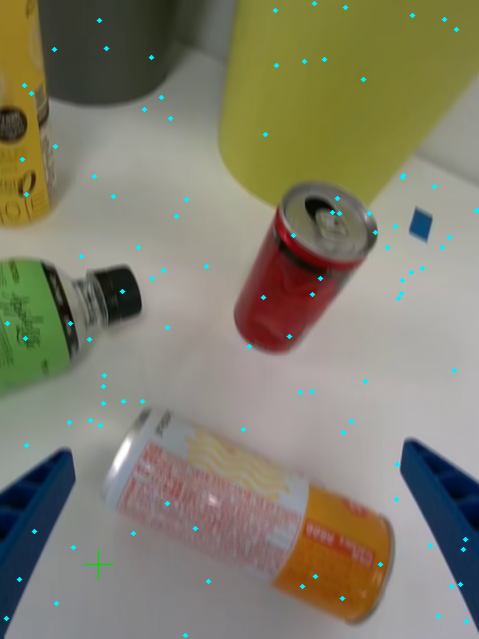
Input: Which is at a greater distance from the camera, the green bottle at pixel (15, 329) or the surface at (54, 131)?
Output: the surface at (54, 131)
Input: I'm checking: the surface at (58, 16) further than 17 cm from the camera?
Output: yes
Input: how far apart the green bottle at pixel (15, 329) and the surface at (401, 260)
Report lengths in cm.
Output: approx. 30.4 cm
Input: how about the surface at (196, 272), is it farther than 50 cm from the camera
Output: no
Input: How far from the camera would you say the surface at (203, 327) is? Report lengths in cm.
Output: approx. 29.7 cm
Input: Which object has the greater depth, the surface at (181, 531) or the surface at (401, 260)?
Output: the surface at (401, 260)
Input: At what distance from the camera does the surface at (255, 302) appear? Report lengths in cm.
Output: approx. 26.5 cm
